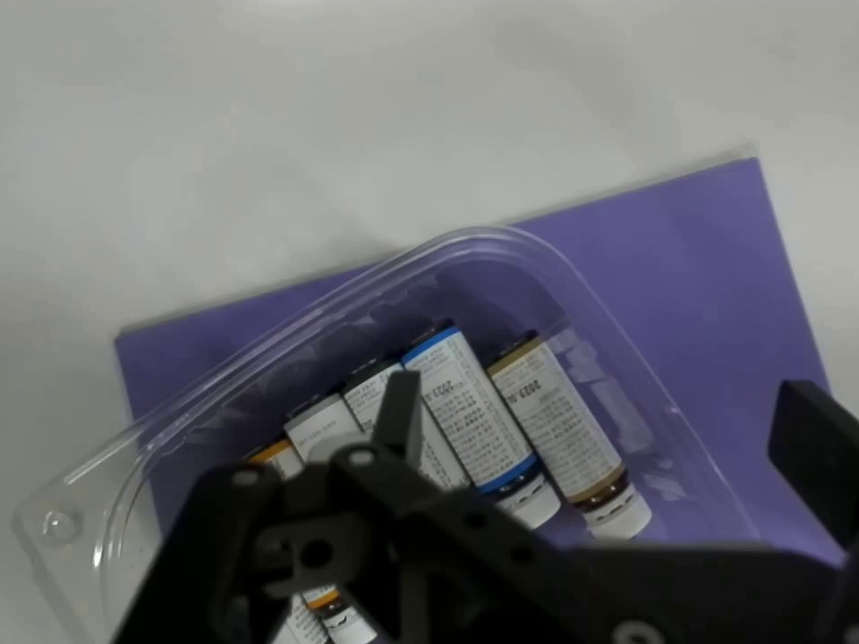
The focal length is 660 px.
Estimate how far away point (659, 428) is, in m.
0.246
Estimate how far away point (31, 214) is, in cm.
26.3
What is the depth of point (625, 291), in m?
0.250
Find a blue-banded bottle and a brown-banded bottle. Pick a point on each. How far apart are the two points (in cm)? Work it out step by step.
Blue-banded bottle: pixel (469, 407), depth ≈ 22.5 cm
Brown-banded bottle: pixel (559, 420), depth ≈ 22.6 cm
Difference in the image plane ≈ 3.1 cm
Depth difference = 22.6 − 22.5 = 0.1 cm
Straight-line distance = √(difference in the image plane² + depth difference²) = √(3.1² + 0.1²) = 3.1 cm
